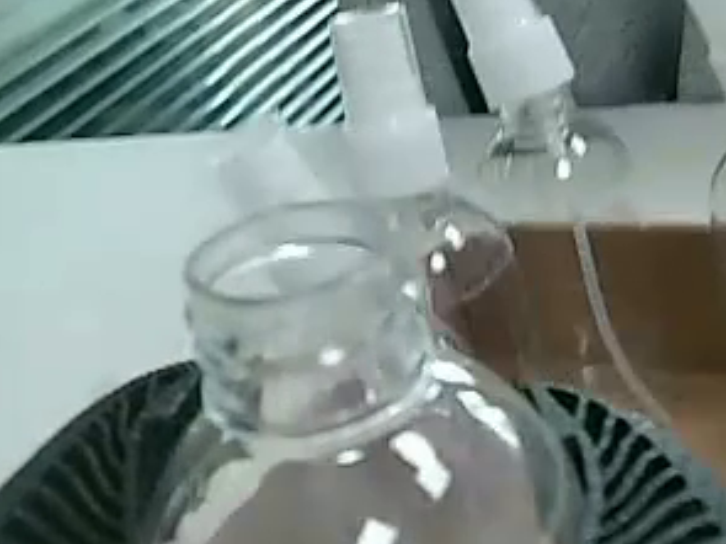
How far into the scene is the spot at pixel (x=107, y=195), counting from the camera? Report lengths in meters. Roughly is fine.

0.60 meters

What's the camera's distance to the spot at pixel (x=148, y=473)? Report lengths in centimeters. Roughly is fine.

11 centimeters

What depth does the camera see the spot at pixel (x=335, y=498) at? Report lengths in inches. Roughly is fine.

4 inches

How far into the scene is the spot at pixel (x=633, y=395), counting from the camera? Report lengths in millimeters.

304 millimeters

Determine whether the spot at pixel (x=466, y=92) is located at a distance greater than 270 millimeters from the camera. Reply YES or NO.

YES

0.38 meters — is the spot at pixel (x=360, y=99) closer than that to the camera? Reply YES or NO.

YES

